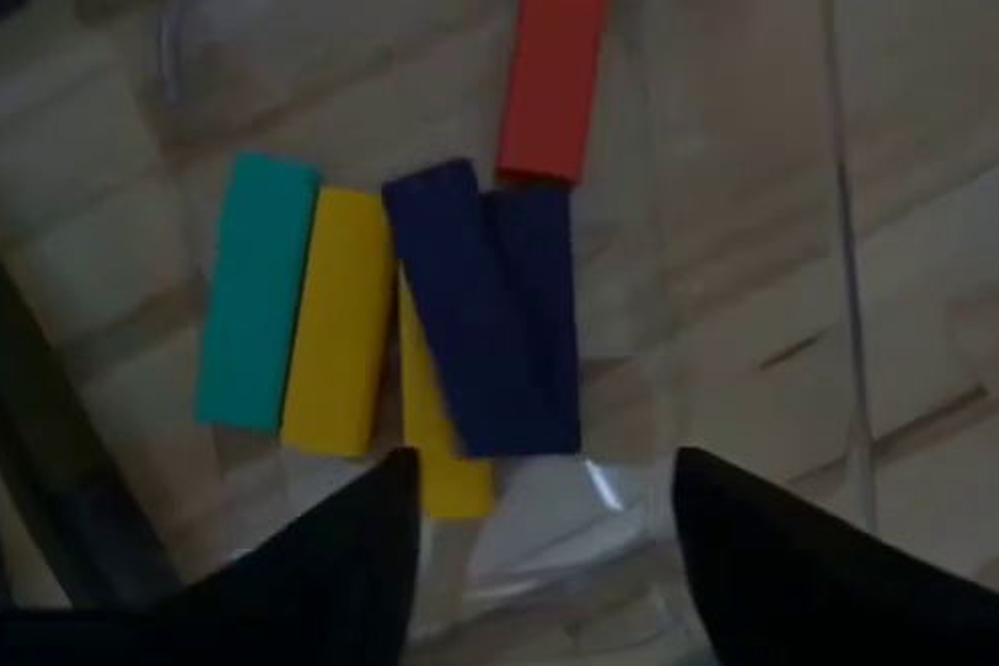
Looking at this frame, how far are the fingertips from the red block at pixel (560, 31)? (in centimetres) 13.3 cm
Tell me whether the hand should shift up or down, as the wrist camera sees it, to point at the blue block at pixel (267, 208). up
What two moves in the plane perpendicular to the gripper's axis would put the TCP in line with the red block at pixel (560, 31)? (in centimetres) right: 0.6 cm, up: 8.2 cm
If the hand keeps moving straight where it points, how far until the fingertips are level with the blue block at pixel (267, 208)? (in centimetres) 8.9 cm
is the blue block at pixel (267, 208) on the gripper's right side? no
